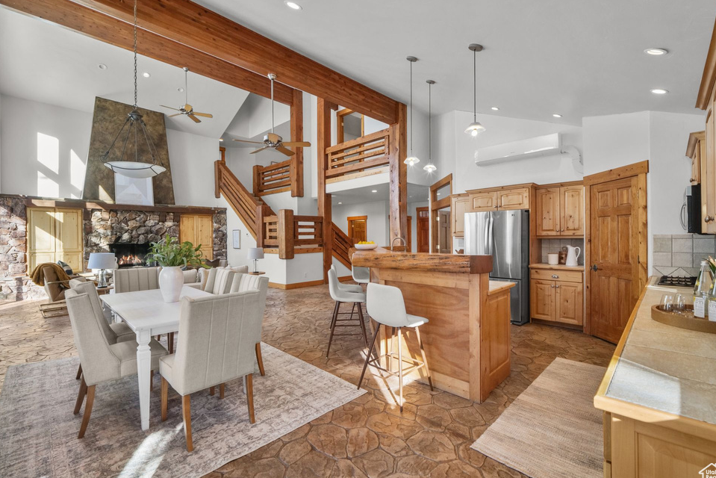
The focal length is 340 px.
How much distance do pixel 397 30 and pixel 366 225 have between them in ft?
28.5

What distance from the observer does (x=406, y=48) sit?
3.64m

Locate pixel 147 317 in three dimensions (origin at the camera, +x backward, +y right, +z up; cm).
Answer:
(-238, -150, -56)

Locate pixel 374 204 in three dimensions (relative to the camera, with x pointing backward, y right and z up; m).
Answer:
(-11.57, 0.55, 1.18)

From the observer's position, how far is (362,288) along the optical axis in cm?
423

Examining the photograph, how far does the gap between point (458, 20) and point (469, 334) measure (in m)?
2.54

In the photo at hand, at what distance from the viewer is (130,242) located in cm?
849

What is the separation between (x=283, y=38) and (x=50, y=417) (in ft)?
14.5

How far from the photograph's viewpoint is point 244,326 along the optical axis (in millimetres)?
2219

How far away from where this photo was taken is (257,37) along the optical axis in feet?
14.0

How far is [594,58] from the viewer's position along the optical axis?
2723 mm

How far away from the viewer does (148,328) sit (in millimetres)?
2154

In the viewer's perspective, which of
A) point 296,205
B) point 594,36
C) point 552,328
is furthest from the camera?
point 296,205

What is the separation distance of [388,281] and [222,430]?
177cm

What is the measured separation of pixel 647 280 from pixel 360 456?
3.49m

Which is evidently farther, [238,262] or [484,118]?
[238,262]

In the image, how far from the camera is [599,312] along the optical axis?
167 inches

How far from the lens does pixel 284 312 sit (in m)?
5.71

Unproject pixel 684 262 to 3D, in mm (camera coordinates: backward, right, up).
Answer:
(-3441, 3222, -233)

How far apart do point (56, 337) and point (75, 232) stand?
186 inches

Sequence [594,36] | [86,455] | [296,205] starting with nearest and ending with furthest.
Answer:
[86,455] < [594,36] < [296,205]

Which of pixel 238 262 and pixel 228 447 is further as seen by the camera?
pixel 238 262

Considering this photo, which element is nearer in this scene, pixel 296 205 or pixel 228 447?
pixel 228 447
